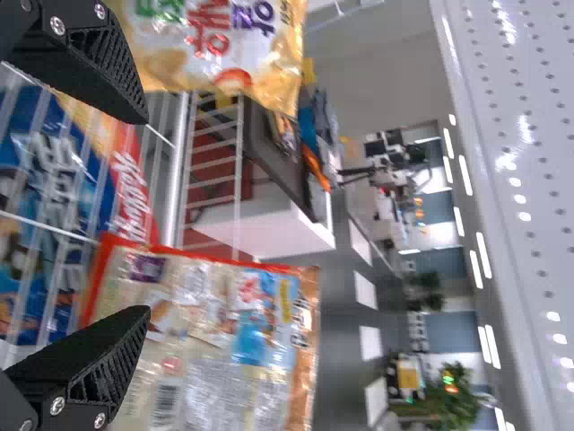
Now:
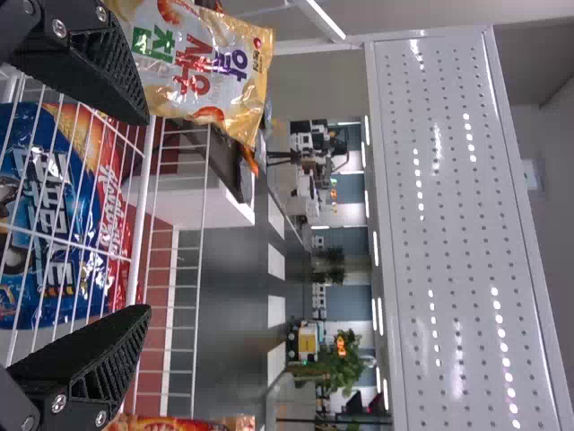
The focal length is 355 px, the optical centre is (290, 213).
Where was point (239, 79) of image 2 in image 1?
[266, 33]
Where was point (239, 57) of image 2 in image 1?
[262, 7]
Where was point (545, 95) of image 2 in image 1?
out of view
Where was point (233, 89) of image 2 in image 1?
[259, 46]
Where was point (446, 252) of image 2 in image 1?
out of view
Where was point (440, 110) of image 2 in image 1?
[547, 9]
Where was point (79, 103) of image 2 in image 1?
hidden
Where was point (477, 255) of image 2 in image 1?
out of view
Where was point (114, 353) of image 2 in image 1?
on the gripper
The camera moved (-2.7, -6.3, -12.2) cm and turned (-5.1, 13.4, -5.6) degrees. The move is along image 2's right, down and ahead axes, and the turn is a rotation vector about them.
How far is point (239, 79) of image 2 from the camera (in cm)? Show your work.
In image 1: (266, 33)
Lens distortion: small
Without the rotation = (266, 33) rotated by (5.1, -13.4, 5.6) degrees = (198, -23)
Disparity in y = -23 - 79 = -102 px
Pixels from centre = -23 - 213 = -236 px
Depth = (focal length * move down - pixels from centre * move ahead) / disparity = (355 * (-6.3) - (-236) * (-12.2)) / (-102) = (-2236.5 - 2879.2) / (-102) = -5115.7 / (-102) = 50.2 cm
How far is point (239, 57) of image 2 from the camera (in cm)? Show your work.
In image 1: (262, 7)
Lens distortion: small
Without the rotation = (262, 7) rotated by (5.1, -13.4, 5.6) degrees = (196, -54)
Disparity in y = -54 - 57 = -111 px
Pixels from centre = -54 - 213 = -267 px
Depth = (focal length * move down - pixels from centre * move ahead) / disparity = (355 * (-6.3) - (-267) * (-12.2)) / (-111) = (-2236.5 - 3257.4) / (-111) = -5493.9 / (-111) = 49.5 cm
